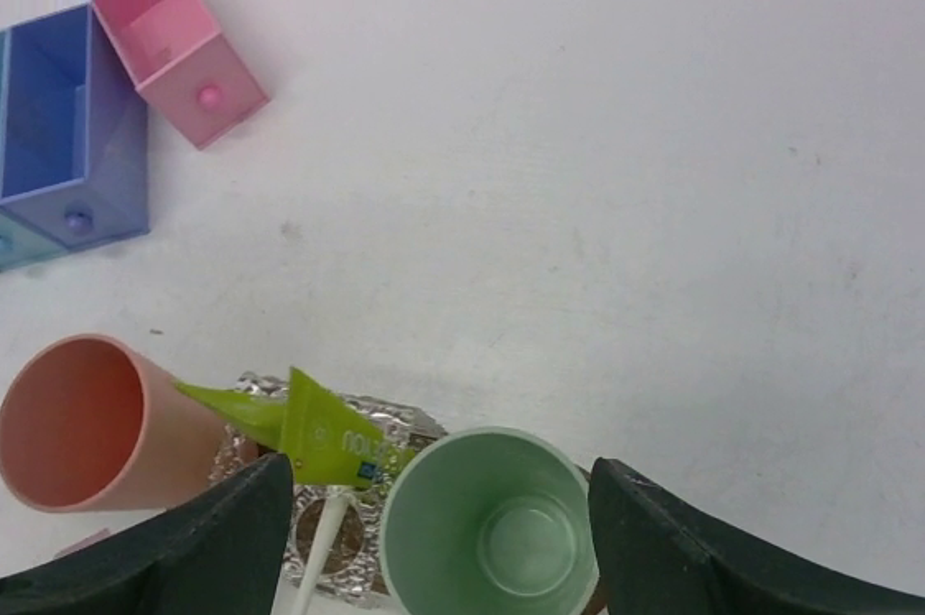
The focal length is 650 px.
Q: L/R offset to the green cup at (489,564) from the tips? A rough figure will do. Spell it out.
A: twenty-five millimetres to the right
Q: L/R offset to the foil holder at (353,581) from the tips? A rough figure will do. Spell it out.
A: forty-three millimetres to the left
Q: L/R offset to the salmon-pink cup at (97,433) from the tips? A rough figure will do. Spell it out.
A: one hundred ninety-nine millimetres to the left
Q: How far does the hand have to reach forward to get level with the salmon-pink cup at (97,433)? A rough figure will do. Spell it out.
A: one hundred thirty-seven millimetres
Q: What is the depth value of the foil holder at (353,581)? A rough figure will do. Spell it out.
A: three hundred six millimetres
